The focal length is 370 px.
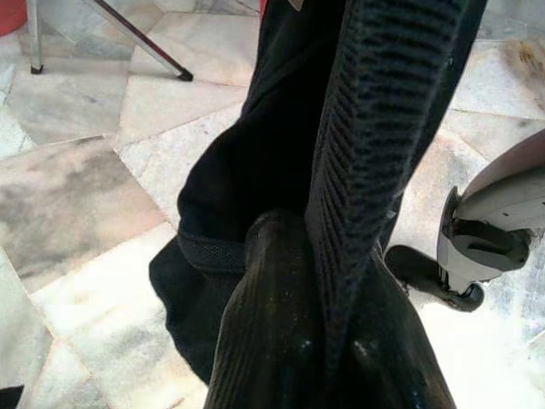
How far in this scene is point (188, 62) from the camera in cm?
92.7

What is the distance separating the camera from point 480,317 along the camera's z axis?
2.136 feet

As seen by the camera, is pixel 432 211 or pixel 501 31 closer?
pixel 432 211

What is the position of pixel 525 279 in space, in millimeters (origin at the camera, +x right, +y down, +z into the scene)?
(475, 141, 678)

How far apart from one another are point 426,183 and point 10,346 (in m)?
0.852

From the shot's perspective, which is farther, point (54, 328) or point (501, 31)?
point (501, 31)

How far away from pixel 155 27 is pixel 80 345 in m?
0.785

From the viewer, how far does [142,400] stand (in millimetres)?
628

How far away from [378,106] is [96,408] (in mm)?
737

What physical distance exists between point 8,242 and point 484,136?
1035mm

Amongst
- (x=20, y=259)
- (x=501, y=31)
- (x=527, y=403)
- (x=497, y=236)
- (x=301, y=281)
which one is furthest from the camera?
(x=501, y=31)

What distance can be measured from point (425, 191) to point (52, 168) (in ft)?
2.634

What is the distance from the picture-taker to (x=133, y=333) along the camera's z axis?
0.672 m

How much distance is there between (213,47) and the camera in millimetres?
945

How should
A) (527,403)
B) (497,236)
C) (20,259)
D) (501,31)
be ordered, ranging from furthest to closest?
(501,31) → (20,259) → (527,403) → (497,236)

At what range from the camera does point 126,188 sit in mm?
791

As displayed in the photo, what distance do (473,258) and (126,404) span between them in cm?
58.7

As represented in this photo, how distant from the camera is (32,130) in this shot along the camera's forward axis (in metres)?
0.855

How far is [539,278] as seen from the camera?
678 millimetres

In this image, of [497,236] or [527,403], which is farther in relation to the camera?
[527,403]

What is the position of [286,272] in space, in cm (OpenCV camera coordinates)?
(0.2, 1.2, 6.4)

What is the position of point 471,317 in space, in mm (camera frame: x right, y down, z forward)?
(356, 203, 650)

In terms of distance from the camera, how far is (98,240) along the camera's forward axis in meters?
0.745
